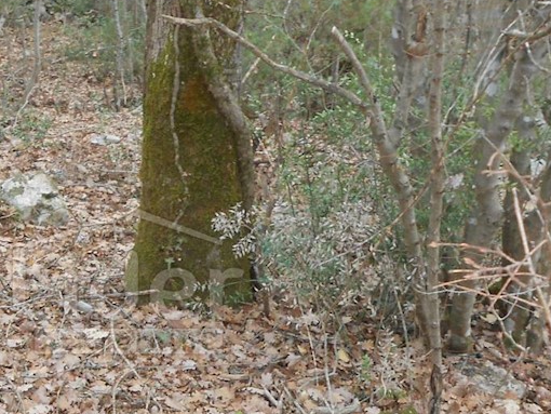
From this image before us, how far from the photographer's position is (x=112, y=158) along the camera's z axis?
8.22m

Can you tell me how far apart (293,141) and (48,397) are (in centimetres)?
261

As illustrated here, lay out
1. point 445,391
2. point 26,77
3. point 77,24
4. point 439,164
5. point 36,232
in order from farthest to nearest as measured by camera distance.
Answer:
point 77,24 → point 26,77 → point 36,232 → point 445,391 → point 439,164

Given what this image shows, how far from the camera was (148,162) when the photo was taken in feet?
16.1

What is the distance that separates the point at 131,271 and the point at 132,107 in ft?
21.3

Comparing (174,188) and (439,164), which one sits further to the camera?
(174,188)

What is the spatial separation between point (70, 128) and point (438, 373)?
688cm

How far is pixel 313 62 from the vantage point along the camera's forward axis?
26.8 ft

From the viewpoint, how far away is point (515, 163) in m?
4.91

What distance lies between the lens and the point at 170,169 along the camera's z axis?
16.0ft

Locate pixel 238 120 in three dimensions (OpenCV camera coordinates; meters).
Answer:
(-0.26, -0.56, 4.82)

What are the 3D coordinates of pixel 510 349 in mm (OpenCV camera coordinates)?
(1490, 946, 5017)

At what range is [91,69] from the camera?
12.6 metres

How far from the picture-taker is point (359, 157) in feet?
16.2

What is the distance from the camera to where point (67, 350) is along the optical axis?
4498 mm

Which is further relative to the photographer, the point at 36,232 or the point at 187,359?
the point at 36,232

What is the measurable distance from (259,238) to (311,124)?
1010mm

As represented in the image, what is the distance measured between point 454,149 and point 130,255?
2304 mm

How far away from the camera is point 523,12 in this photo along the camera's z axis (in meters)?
3.43

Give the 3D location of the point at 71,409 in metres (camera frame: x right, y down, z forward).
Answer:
(-1.19, 1.19, 4.03)

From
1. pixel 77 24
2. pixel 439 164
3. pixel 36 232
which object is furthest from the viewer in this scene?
pixel 77 24

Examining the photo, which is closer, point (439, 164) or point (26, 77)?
point (439, 164)

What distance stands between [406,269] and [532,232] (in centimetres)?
75
